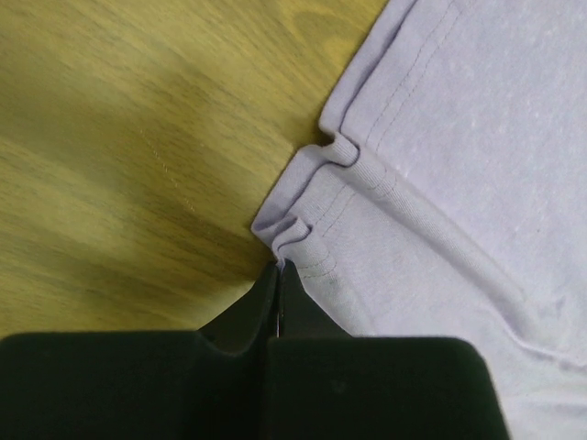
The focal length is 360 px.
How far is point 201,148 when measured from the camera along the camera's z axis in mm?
131

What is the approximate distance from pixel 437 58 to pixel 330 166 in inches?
2.58

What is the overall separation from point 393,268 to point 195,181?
99 mm

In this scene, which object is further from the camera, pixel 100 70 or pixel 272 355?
pixel 100 70

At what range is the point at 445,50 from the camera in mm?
150

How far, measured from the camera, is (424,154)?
0.525 ft

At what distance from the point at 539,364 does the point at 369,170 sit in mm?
189

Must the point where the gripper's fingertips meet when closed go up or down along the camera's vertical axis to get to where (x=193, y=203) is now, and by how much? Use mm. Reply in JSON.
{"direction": "up", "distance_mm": 27}

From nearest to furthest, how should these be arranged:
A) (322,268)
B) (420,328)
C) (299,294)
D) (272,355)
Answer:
(272,355) → (299,294) → (322,268) → (420,328)

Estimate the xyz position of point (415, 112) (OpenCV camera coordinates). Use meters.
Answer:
(0.051, -0.048, 0.153)

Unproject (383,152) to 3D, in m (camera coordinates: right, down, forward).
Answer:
(0.037, -0.030, 0.152)

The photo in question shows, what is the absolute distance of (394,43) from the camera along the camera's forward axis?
0.466 feet

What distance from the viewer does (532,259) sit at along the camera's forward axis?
20.4cm

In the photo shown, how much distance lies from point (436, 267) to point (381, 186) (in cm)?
5.8

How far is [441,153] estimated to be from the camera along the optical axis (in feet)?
0.536

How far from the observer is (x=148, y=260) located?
0.443 feet

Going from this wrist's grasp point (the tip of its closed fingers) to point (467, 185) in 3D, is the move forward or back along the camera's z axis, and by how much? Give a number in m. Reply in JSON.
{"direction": "forward", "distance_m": 0.025}

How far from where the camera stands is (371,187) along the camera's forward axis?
151mm

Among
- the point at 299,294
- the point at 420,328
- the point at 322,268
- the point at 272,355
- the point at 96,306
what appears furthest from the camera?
the point at 420,328

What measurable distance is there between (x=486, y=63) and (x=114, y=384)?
184 mm

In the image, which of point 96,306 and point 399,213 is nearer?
point 96,306

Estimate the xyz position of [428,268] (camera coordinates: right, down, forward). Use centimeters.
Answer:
(6.6, 2.2, 17.8)

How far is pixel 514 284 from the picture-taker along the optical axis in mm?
200

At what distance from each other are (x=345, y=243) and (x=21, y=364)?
0.135m

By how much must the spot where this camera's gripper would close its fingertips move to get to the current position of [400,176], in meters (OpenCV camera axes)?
(0.052, -0.040, 0.008)

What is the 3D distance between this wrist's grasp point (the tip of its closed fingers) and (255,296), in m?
0.046

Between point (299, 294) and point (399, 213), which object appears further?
point (399, 213)
